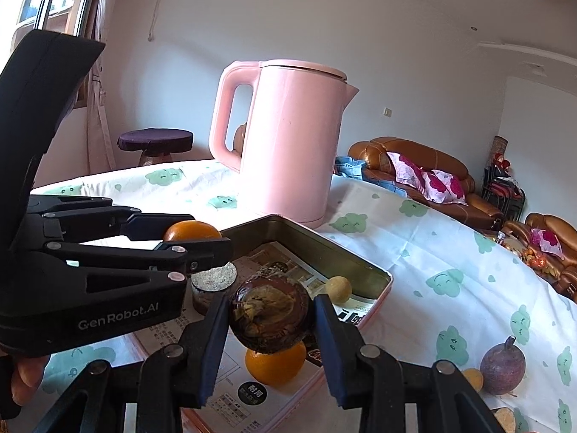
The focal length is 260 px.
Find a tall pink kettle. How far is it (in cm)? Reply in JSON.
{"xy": [300, 100], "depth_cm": 28.9}
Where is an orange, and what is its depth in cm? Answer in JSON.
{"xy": [274, 369], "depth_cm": 14.4}
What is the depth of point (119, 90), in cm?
185.0
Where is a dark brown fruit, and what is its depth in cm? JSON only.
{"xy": [269, 315], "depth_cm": 10.5}
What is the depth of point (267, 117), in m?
0.316
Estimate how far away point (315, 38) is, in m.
1.991
